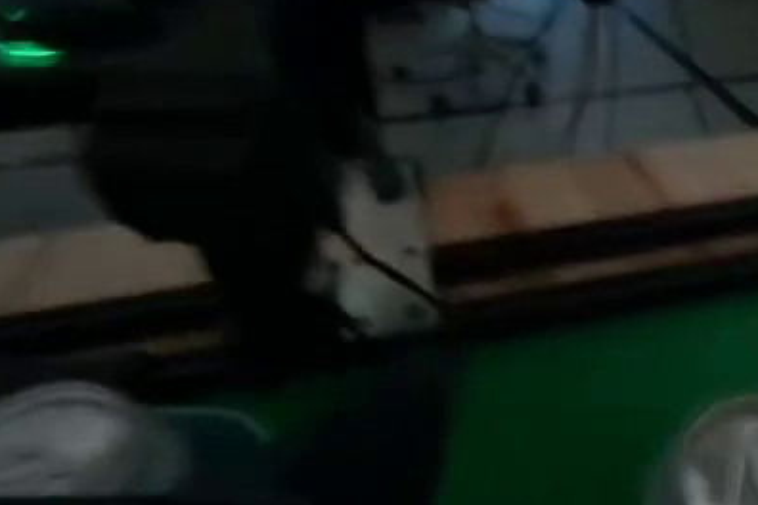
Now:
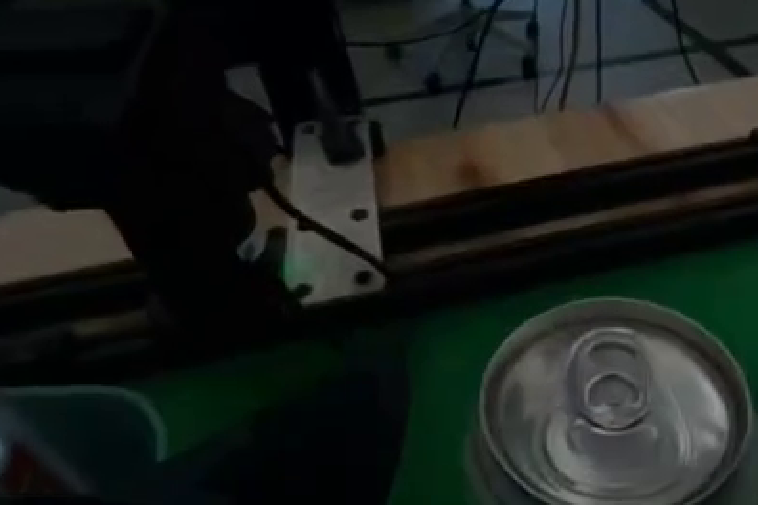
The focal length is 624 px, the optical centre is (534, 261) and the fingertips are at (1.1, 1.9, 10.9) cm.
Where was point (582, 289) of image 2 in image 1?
[619, 330]
